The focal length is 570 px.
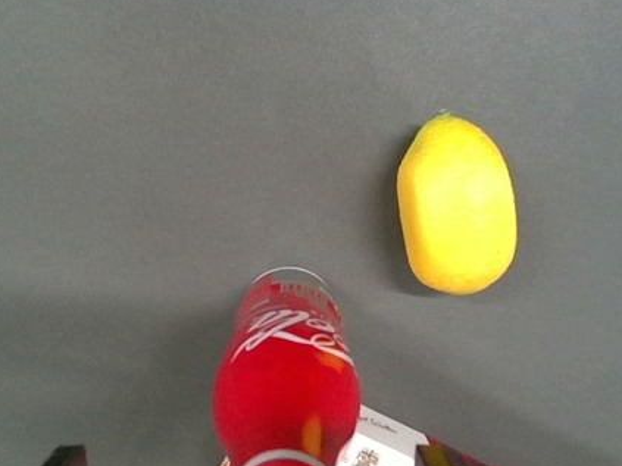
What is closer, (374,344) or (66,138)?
(66,138)

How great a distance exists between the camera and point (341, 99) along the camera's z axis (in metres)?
0.29

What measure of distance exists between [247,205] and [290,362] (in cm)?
13.2

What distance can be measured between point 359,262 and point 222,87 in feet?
0.37

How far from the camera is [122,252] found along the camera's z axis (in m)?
0.29

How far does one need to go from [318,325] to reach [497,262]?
9.9 centimetres

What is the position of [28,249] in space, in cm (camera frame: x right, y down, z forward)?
(-14.6, 0.8, 28.5)

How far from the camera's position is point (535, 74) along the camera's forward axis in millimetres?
292

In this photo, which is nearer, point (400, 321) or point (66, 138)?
point (66, 138)

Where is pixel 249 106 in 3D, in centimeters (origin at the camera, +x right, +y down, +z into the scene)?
(-3.1, -6.3, 28.4)

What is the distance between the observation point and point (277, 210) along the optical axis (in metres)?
0.29

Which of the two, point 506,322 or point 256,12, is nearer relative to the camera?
point 256,12

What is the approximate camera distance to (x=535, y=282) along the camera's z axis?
1.004 feet

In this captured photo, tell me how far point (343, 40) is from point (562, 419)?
0.778 feet

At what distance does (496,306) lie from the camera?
0.31m

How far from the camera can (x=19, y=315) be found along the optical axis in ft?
0.95

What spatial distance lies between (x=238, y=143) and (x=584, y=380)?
228 millimetres

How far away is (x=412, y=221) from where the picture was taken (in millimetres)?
264

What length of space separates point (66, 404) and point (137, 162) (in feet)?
0.45

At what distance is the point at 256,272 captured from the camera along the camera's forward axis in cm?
29.5

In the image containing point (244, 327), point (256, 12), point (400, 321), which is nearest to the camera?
point (244, 327)

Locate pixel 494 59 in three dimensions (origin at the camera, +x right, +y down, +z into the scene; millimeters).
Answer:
(90, -86, 289)

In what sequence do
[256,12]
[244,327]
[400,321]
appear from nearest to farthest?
[244,327] < [256,12] < [400,321]
